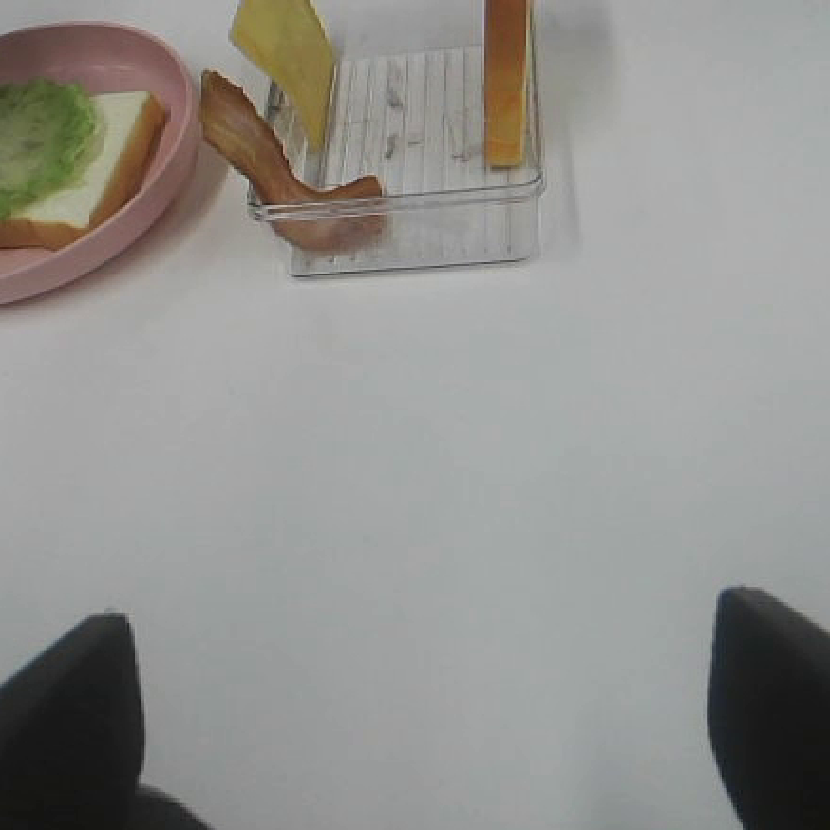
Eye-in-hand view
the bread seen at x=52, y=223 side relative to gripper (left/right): left
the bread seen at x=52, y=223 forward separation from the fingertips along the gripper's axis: 0.376 metres
